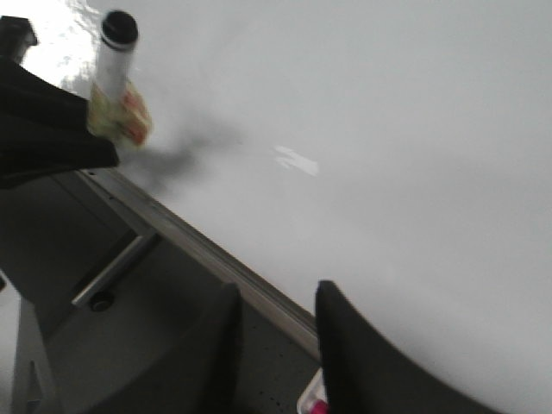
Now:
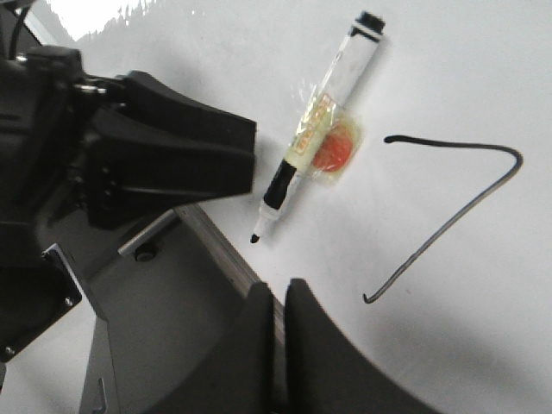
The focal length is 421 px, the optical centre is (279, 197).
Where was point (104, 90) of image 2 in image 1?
moved
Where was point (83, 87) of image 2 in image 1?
moved
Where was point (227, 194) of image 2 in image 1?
moved
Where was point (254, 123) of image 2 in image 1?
moved
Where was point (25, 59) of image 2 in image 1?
moved
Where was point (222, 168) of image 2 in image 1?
moved
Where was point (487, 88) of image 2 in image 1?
out of view
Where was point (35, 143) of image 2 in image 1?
moved
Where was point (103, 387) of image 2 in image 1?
[36, 371]
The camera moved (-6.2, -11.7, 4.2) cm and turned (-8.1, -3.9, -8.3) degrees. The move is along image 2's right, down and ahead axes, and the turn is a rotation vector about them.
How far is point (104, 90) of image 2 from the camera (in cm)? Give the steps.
Same point in image 1: it moved, so can't triangulate
Estimated depth ≈ 21.2 cm
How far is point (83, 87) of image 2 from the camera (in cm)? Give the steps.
Same point in image 1: it moved, so can't triangulate
Estimated depth ≈ 20.3 cm
